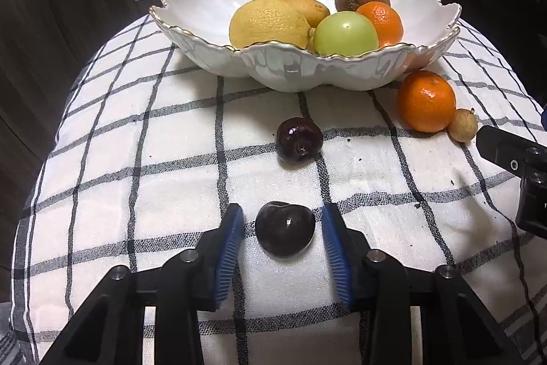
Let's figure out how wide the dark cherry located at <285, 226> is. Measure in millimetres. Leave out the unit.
27

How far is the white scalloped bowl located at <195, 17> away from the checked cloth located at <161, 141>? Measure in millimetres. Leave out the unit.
139

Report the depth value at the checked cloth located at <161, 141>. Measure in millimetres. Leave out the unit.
159

